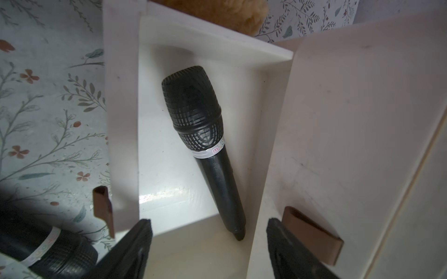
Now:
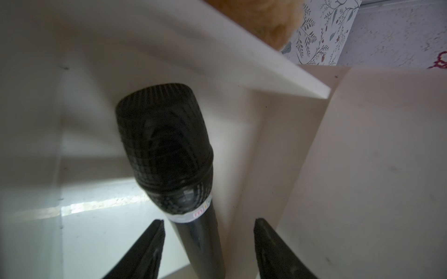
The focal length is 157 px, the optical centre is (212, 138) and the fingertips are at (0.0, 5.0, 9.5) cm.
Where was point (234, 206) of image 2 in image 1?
[248, 168]
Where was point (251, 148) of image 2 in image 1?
[256, 113]
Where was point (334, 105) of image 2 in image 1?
[296, 62]
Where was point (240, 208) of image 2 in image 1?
[253, 170]
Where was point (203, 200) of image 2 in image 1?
[218, 139]
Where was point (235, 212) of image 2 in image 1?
[249, 174]
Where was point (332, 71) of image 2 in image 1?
[296, 41]
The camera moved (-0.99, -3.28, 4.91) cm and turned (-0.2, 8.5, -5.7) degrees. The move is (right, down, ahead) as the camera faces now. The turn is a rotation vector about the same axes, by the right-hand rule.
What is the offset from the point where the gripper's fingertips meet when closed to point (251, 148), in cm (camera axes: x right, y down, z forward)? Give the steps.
Match in image 1: (256, 113)
Lens distortion: small, but non-square pixels can throw off triangulation
Estimated depth ≈ 14.2 cm
Right of the camera = (x − centre x) × depth ÷ focal length = (251 − 212) × 14.2 ÷ 157 = 3.5 cm
Down from the camera = (y − centre y) × depth ÷ focal length = (148 − 138) × 14.2 ÷ 157 = 0.9 cm
From the fingertips = (right, down, depth) − fingertips = (3.5, 0.9, 14.2) − (0.0, 5.0, 9.5) = (3.5, -4.1, 4.7) cm
Is that point where the fingertips would close? no
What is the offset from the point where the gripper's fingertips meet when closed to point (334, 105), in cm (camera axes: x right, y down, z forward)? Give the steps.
Match in image 1: (296, 62)
Lens distortion: small
Corrected for the turn = (296, 62) rotated by (0.2, -8.5, 5.7) degrees = (275, 73)
Shift in x = 275 − 334 = -59 px
Pixels from centre = 275 − 212 = 63 px
Depth = (focal length × move right − pixels from centre × move ahead) ÷ shift = (157 × (-0.99) − 63 × 4.91) ÷ (-59) = (-155.43 − 309.33) ÷ (-59) = -464.76 ÷ (-59) = 7.9 cm
Right of the camera ≈ 6.1 cm
Down from the camera ≈ -1.5 cm
From the fingertips = (right, down, depth) − fingertips = (6.1, -1.5, 7.9) − (0.0, 5.0, 9.5) = (6.1, -6.5, -1.6) cm
Is that point where the fingertips would close? no
